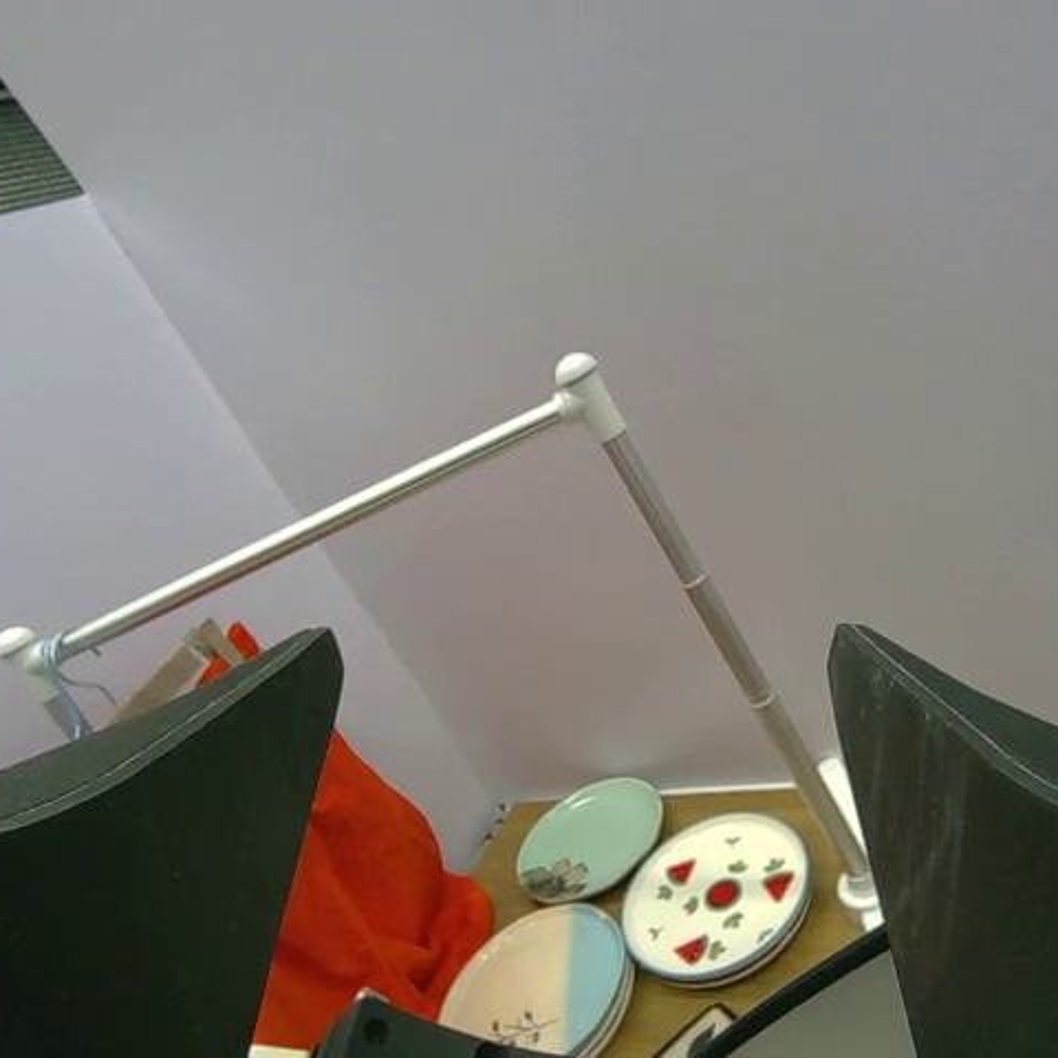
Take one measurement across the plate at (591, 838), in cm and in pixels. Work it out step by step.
Actual span ~ 19.1 cm
Opposite edges: (524, 885), (658, 796)
Span in pixels = sqrt((658 - 524)**2 + (885 - 796)**2) = 161 px
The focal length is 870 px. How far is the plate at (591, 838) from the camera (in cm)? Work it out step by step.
Depth = focal length * actual span / span in pixels = 870 * 19.1 / 161 = 103.2 cm
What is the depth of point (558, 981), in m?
0.85
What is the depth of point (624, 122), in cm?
70.0
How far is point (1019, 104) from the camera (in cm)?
59.0
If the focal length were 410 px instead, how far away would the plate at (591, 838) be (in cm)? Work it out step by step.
Depth = focal length * actual span / span in pixels = 410 * 19.1 / 161 = 48.6 cm
